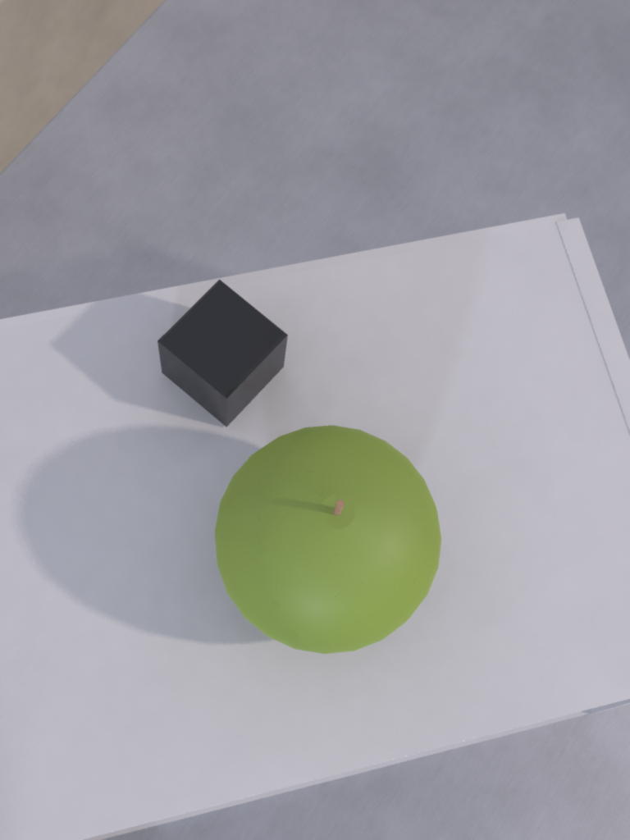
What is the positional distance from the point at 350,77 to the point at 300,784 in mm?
419

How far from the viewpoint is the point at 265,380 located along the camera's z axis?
450 millimetres

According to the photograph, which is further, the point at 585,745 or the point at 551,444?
the point at 585,745

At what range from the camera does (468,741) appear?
56.9 centimetres

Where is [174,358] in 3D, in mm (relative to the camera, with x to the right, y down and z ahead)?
(-53, -23, 428)

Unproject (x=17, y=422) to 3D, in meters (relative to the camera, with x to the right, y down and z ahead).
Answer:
(-0.116, 0.001, 0.445)

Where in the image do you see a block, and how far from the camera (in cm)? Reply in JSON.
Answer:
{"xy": [222, 352], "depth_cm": 42.4}

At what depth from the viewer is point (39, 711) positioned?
1.345ft

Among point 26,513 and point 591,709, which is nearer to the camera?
point 26,513

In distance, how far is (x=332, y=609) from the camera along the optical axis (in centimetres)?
36.8

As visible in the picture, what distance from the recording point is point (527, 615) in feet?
1.43

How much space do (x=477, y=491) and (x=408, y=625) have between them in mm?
60

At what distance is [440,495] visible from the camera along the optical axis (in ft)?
1.47

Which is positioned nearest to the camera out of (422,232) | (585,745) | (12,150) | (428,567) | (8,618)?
(428,567)

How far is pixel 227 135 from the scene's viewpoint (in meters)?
0.69

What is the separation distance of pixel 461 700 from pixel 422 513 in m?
0.09

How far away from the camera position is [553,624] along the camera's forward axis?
43.5 cm

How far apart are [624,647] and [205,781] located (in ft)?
0.54
